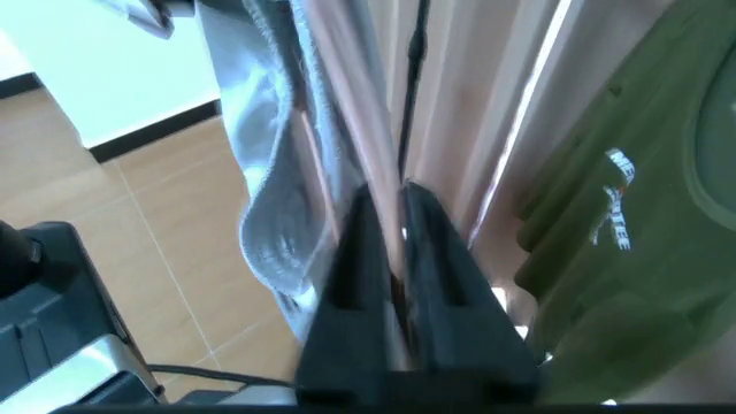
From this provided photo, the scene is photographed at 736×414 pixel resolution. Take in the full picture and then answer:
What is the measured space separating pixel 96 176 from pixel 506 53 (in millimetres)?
1919

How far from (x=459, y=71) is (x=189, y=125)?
66.39 inches

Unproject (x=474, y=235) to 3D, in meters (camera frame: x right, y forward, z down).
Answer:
(0.317, 1.122, 0.077)

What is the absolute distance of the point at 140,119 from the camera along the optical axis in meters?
1.995

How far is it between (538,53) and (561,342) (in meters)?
0.502

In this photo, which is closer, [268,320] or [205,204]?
[268,320]

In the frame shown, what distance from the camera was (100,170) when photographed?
6.000ft

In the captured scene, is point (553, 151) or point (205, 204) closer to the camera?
point (553, 151)

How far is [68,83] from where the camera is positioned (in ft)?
5.404

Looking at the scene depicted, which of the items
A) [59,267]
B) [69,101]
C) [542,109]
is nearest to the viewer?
[59,267]

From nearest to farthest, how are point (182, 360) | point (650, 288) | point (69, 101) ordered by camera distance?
point (650, 288), point (182, 360), point (69, 101)

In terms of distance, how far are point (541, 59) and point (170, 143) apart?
1.889 m

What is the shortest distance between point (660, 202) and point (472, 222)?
70.1cm

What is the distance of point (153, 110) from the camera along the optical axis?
2.021m

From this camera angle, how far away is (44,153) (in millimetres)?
1891

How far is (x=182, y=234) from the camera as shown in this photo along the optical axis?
158.4 centimetres

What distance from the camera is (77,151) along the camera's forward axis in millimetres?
1906

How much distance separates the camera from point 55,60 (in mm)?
1568

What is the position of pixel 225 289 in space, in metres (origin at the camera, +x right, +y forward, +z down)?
(-0.532, 1.407, 0.300)

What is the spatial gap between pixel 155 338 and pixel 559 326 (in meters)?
1.275

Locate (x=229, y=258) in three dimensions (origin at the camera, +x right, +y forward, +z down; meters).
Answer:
(-0.552, 1.499, 0.196)

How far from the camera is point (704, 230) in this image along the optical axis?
32.8 cm

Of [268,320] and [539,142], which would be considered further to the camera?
[268,320]
